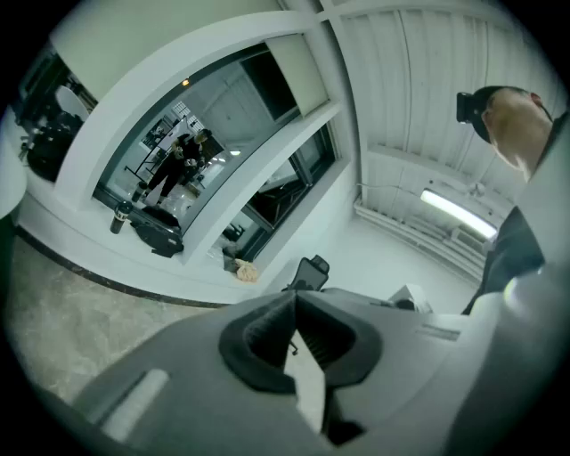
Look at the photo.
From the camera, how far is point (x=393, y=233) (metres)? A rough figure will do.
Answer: I'd say 2.21 metres.
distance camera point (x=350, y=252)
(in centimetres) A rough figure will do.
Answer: 250 centimetres or so.
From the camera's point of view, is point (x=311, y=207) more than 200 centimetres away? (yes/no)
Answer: No.
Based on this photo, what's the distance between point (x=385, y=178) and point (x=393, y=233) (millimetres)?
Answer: Approximately 1101 millimetres.
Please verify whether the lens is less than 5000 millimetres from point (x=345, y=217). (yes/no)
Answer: Yes.
